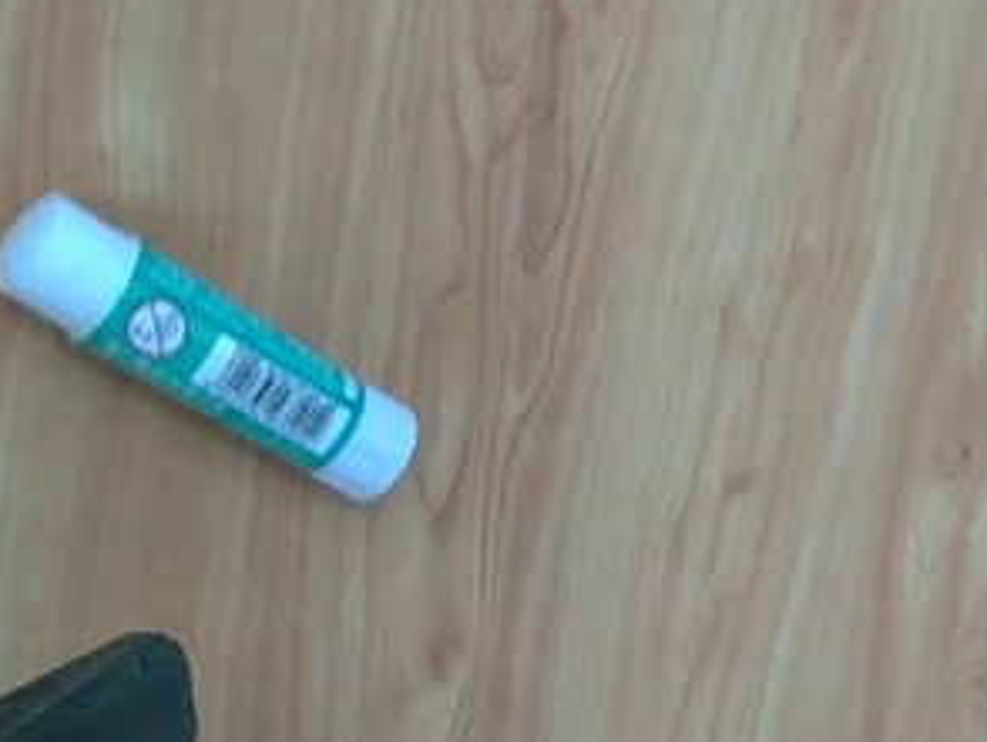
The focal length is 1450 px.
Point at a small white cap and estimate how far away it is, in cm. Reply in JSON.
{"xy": [62, 266], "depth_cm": 22.2}
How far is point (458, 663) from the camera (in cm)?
30.2
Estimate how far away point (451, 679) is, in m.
0.302
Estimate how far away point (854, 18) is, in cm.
33.3
